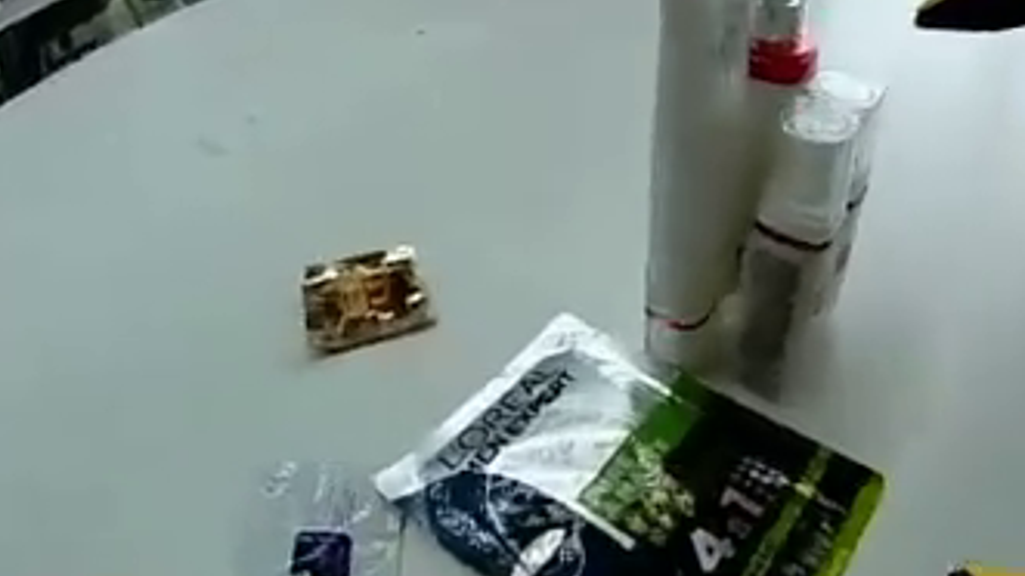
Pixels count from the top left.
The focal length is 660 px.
[request] I'm curious how wide the gold foil packet is. Answer in cm.
[reply] 6.2 cm.
